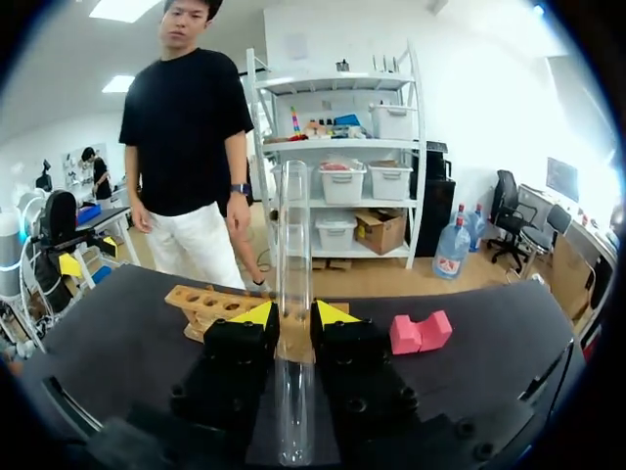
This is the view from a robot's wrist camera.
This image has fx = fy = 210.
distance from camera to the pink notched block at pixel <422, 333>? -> 0.2 m
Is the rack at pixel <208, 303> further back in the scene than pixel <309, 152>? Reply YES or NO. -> NO
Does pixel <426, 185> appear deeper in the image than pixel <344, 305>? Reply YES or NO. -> YES
